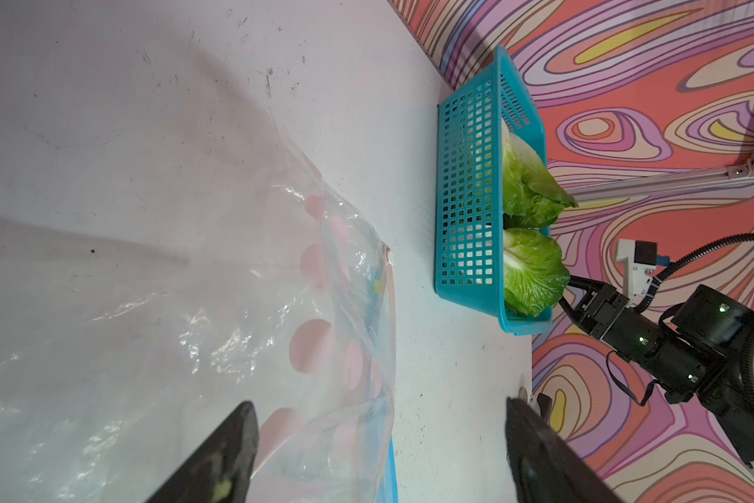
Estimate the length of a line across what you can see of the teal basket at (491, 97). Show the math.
Real size ~ 30.5 cm
Opposite edges: (485, 67), (494, 315)
Size in the image = sqrt((494 - 485)**2 + (315 - 67)**2) = 248 px
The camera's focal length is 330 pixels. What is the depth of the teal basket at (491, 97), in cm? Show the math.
Depth = focal length * real size / size in the image = 330 * 30.5 / 248 = 40.6 cm
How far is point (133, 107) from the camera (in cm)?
19.4
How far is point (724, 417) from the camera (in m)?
0.378
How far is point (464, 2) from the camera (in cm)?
45.6
